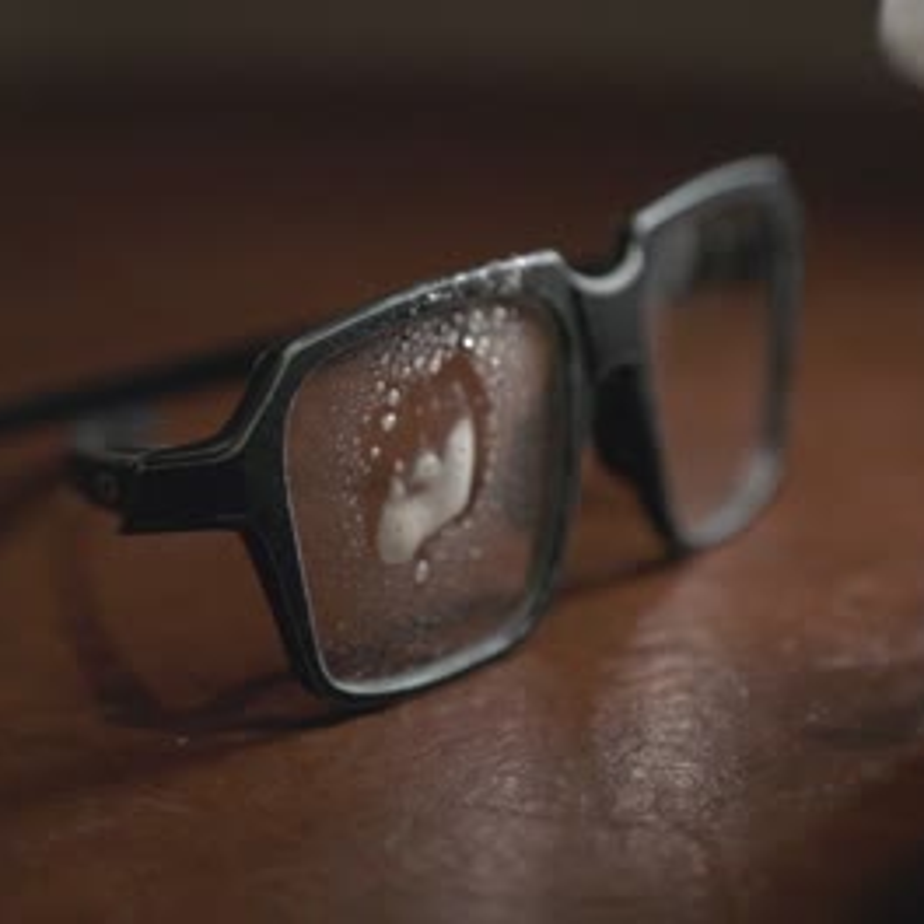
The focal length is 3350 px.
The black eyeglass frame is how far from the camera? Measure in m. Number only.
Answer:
0.331
